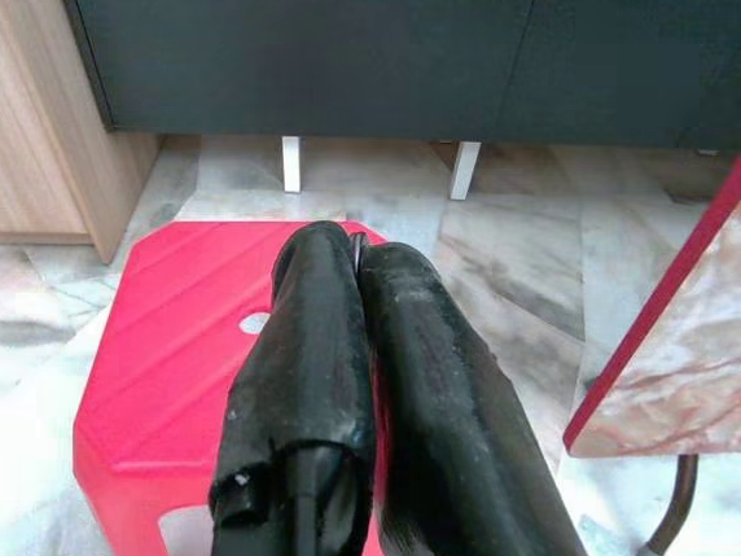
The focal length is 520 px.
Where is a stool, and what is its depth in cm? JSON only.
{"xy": [192, 351], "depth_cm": 41.7}
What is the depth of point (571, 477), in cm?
79.9
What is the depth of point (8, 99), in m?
0.818
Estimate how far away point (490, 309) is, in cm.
102.7
